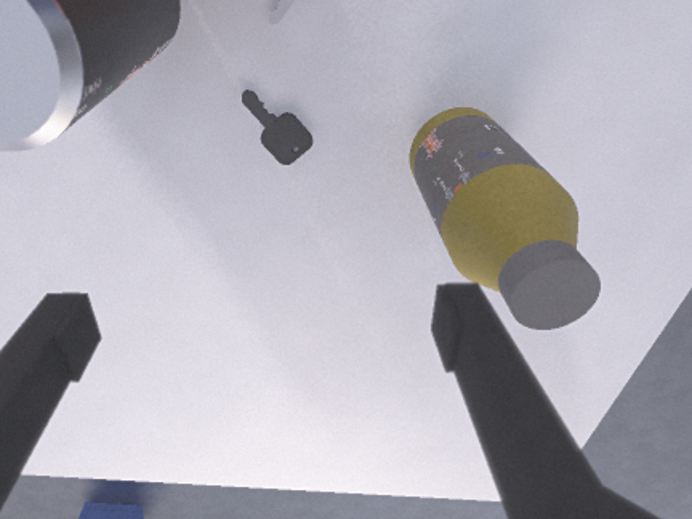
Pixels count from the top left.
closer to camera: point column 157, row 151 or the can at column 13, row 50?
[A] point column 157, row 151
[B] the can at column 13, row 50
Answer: [B]
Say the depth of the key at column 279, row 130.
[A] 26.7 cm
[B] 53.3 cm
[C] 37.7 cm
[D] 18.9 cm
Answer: [A]
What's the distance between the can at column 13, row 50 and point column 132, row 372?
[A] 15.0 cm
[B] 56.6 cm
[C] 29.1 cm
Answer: [C]
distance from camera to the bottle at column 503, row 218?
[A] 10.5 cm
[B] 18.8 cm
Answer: [B]
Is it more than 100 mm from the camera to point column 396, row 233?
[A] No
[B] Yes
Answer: [B]
